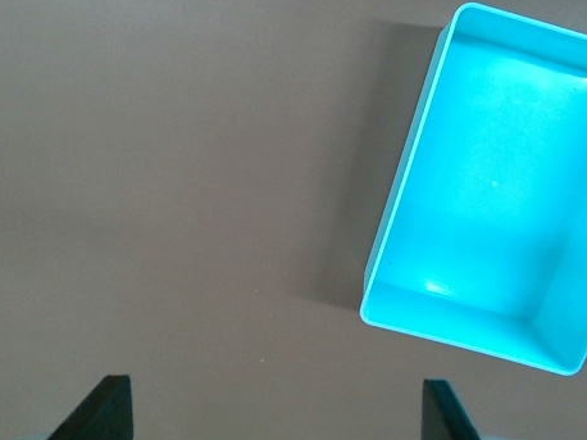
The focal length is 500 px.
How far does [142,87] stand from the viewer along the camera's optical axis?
56.1 cm

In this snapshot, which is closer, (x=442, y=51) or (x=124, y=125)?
(x=442, y=51)

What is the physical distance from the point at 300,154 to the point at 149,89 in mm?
185

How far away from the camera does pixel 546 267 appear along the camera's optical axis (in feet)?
1.896

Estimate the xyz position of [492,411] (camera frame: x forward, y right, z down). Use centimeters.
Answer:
(63.5, 25.9, 24.8)

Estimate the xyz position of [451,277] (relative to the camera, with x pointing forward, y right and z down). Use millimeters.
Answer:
(592, 191, 69)

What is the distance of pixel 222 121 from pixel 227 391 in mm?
350

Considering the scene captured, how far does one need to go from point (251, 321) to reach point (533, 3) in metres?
0.485

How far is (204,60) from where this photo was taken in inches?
21.58

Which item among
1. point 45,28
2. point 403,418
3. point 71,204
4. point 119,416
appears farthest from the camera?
point 403,418

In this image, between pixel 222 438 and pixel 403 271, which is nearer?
pixel 403 271

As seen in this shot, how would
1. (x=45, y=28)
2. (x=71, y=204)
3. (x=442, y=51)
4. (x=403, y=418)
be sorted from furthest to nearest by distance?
(x=403, y=418), (x=71, y=204), (x=45, y=28), (x=442, y=51)

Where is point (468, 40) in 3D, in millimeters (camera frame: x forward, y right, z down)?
(519, 188, -193)

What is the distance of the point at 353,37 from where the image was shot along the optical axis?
529 millimetres

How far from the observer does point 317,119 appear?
55.6cm

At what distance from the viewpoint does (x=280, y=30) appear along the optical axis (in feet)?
1.750

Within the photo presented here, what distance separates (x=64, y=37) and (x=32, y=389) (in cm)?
45.8

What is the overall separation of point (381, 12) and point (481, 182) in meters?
0.220

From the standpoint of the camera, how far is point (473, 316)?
1.889ft

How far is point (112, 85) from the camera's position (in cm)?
56.4

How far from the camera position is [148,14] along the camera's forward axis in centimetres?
54.0

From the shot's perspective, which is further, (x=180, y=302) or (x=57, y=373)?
(x=57, y=373)

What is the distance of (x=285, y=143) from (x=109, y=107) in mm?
204
